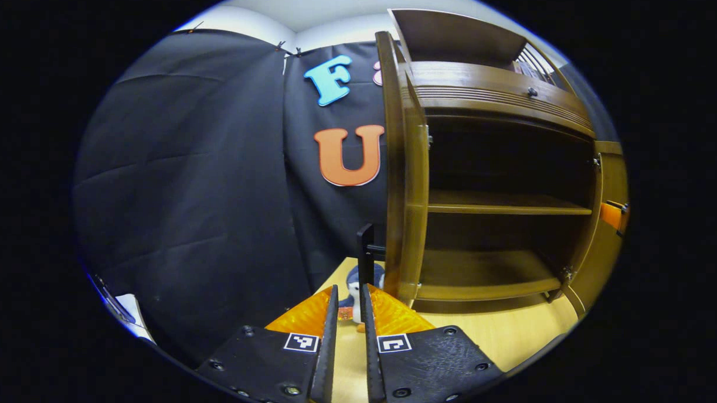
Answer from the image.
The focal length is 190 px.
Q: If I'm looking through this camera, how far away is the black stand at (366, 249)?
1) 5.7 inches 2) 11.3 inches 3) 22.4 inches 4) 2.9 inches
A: 1
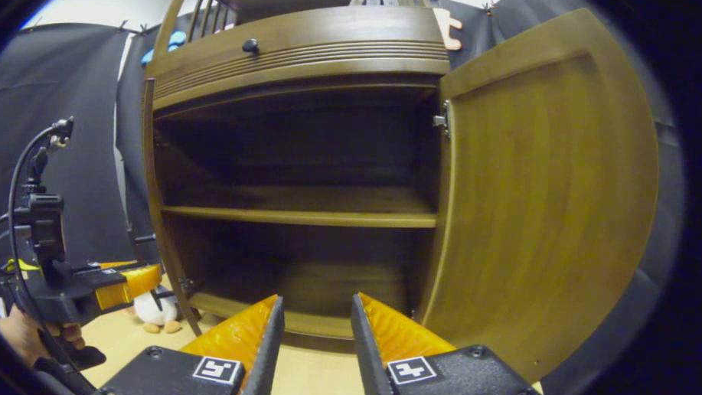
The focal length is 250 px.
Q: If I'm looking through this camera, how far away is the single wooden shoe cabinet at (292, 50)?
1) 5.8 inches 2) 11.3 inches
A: 2
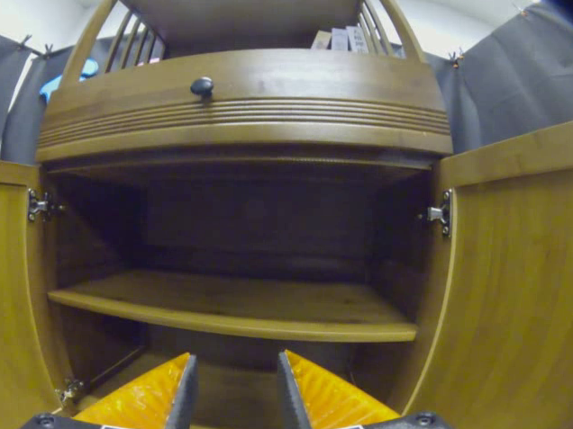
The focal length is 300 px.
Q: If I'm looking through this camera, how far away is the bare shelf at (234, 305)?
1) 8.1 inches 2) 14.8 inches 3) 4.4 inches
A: 2
